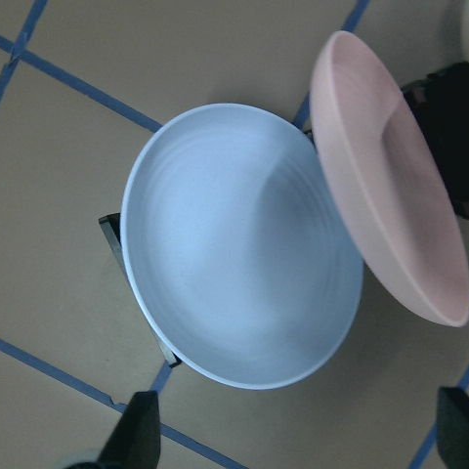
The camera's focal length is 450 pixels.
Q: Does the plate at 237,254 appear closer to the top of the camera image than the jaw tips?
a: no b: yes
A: b: yes
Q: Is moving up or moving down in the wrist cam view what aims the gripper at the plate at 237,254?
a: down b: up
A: b: up
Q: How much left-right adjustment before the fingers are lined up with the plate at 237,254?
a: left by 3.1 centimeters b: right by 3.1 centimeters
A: a: left by 3.1 centimeters
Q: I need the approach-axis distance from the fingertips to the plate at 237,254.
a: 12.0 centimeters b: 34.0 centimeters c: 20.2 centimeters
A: c: 20.2 centimeters
